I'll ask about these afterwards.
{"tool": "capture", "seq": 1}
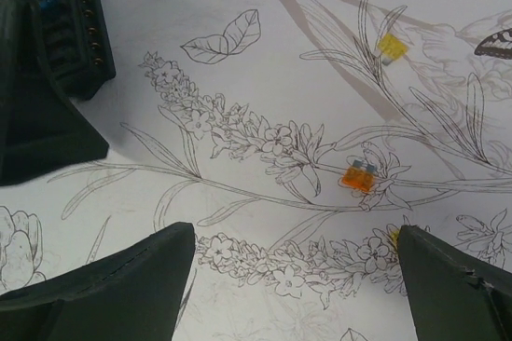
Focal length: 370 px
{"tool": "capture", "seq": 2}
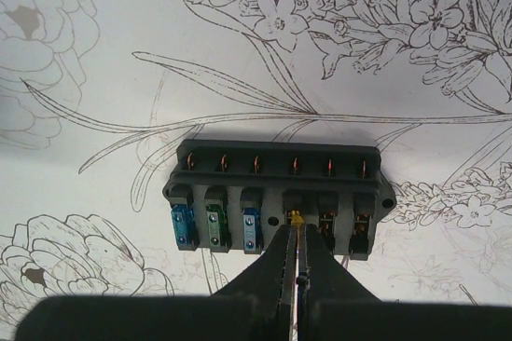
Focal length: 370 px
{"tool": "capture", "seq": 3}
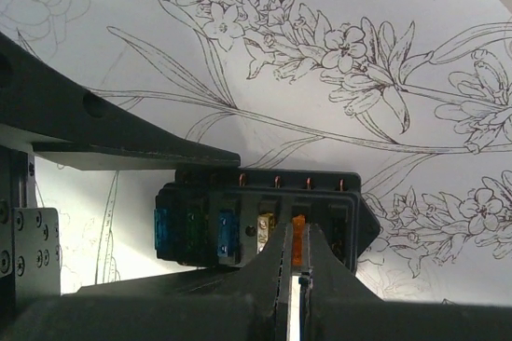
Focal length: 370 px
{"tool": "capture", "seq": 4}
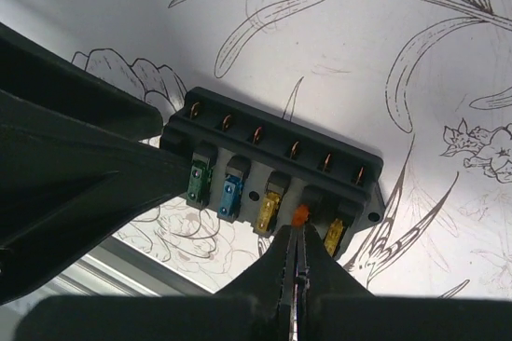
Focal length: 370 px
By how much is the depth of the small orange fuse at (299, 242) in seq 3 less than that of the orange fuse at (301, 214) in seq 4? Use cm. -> 2 cm.
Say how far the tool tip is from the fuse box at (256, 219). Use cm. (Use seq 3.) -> 2 cm.
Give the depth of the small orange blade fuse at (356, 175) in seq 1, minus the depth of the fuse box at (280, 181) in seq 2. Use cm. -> 8 cm.
